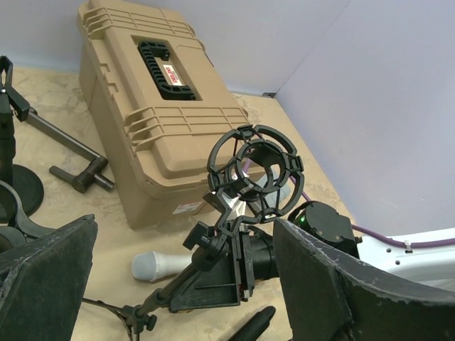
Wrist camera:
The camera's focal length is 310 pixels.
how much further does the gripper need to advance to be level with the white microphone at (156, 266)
0.137 m in the pointing direction.
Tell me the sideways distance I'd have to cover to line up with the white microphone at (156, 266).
Roughly 0.066 m left for the white microphone at (156, 266).
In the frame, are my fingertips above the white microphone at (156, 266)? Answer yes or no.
Yes.
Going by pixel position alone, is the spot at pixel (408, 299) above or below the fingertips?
The spot at pixel (408, 299) appears below the fingertips in the camera image.
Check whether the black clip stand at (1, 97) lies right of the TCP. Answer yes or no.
no
